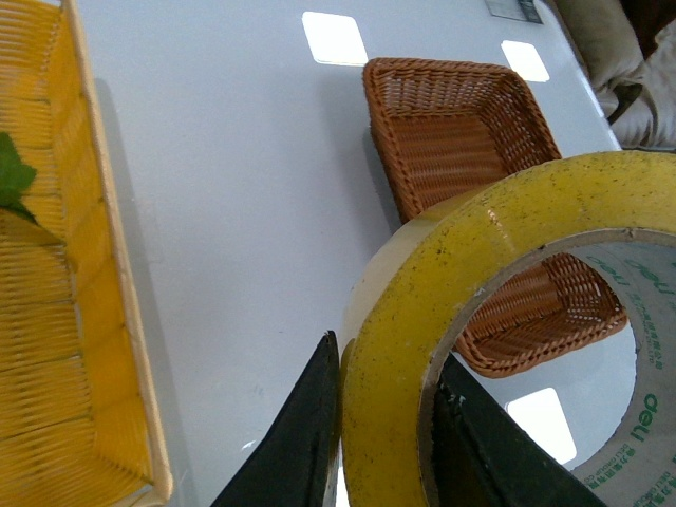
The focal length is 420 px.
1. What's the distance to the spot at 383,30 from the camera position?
It's about 22.7 inches away.
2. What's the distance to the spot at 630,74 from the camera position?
It's about 42.8 inches away.
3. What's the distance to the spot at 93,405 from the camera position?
It's about 11.4 inches away.
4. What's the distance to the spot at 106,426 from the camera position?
It's about 10.9 inches away.
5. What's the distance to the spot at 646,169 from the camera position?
It's about 3.1 inches away.
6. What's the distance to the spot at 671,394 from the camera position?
It's about 4.6 inches away.
